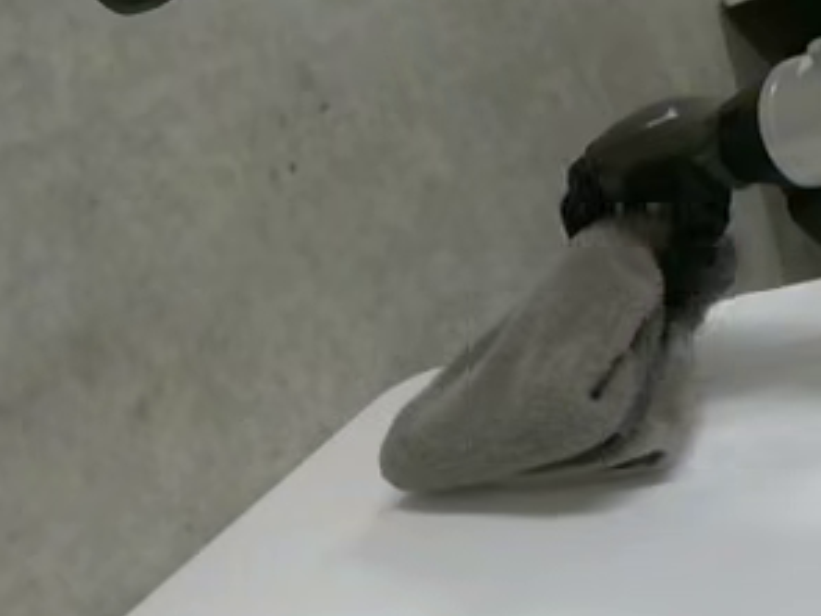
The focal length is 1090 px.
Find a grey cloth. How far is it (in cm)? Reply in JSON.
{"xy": [572, 392], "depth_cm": 55.8}
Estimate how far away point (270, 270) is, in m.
0.878
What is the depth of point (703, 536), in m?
0.494
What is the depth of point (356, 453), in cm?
82.3
